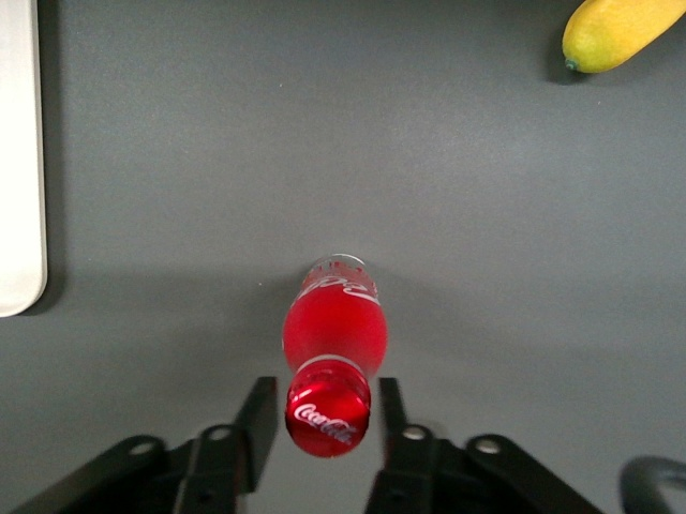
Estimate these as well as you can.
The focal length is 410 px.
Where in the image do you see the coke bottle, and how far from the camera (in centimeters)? (332, 345), 16.5 cm
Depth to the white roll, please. white roll not found
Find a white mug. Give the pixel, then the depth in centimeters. not in view
